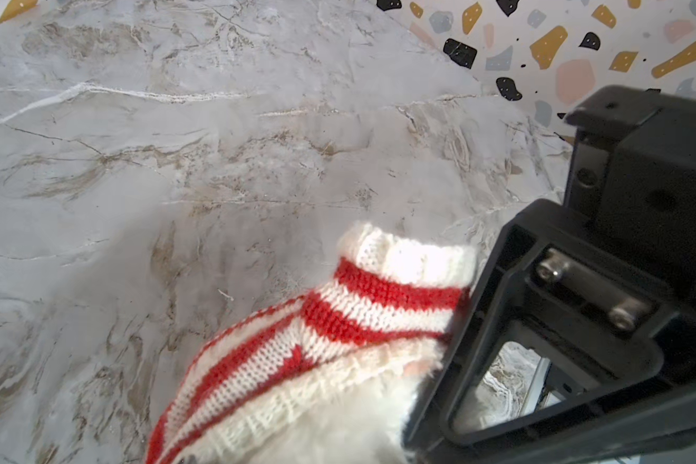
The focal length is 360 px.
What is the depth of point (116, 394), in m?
0.310
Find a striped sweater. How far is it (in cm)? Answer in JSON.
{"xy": [368, 325], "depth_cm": 10.1}
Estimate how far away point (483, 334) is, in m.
0.108
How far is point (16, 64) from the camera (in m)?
0.406
